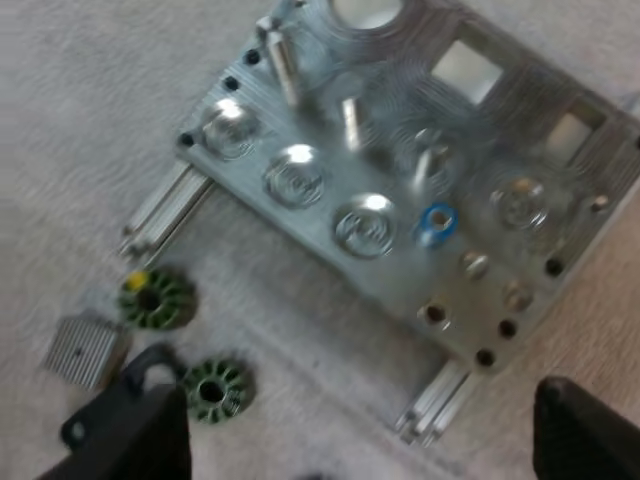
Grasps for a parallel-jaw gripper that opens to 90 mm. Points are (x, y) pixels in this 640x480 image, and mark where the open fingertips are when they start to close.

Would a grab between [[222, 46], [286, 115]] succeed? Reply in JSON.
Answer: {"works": false, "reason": "slips"}

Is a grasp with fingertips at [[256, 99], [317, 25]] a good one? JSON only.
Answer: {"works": true}

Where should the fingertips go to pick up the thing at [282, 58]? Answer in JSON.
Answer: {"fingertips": [[251, 66], [309, 46]]}

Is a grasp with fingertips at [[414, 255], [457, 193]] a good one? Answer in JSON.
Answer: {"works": true}

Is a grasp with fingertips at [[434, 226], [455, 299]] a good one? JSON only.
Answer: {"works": false, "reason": "finger_hits_object"}

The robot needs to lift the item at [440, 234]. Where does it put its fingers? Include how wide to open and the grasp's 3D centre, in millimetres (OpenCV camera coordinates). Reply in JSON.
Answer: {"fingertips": [[422, 251], [454, 200]], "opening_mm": 35, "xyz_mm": [64, -13, 353]}

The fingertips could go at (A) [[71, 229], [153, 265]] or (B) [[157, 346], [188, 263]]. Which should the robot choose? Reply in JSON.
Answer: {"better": "B", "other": "finger_hits_object"}

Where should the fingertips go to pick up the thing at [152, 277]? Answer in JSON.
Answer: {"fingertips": [[157, 345], [171, 258]]}

